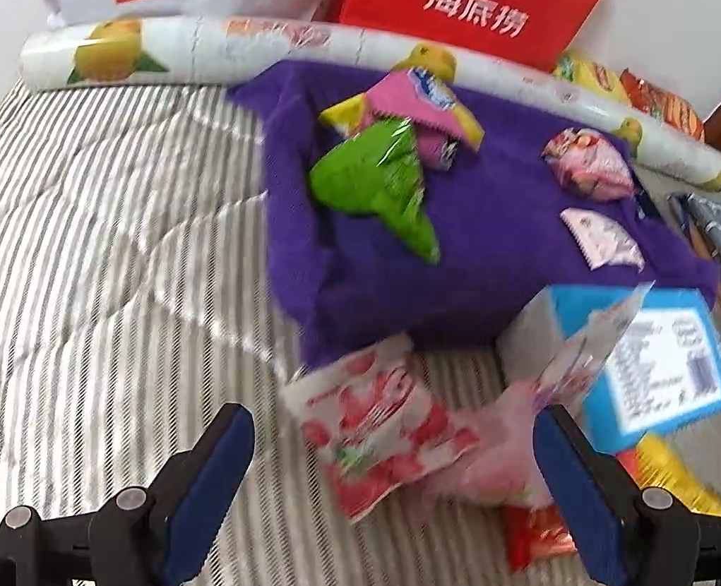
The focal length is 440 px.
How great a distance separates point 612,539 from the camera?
0.195 ft

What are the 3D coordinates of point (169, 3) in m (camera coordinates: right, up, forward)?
(-0.144, 0.211, 0.243)

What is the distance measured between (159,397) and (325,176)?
14.5cm

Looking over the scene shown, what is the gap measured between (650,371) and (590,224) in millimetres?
154

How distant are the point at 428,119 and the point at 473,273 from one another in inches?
3.81

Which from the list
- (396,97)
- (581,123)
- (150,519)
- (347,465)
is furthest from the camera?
(581,123)

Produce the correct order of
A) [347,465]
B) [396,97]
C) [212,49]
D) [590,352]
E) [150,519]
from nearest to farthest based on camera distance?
1. [150,519]
2. [590,352]
3. [347,465]
4. [396,97]
5. [212,49]

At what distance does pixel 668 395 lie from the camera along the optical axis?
0.182 meters

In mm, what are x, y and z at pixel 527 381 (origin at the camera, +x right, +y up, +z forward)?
(70, -37, 170)

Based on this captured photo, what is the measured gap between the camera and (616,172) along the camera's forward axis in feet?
0.986

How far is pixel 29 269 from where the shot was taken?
7.53 inches

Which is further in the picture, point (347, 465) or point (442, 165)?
point (442, 165)

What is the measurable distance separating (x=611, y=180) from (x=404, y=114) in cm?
19.8

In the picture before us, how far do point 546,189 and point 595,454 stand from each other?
0.966 feet

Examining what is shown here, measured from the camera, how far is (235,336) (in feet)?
0.681

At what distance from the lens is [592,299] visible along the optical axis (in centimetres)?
20.0

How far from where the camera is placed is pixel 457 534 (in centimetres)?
17.8

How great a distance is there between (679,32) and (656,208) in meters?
0.355

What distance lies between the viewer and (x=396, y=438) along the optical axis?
17.3cm

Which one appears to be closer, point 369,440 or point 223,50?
point 369,440

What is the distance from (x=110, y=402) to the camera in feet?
0.565

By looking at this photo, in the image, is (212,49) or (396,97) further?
(212,49)

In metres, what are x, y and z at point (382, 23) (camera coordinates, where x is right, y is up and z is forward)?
(0.015, 0.235, 0.327)
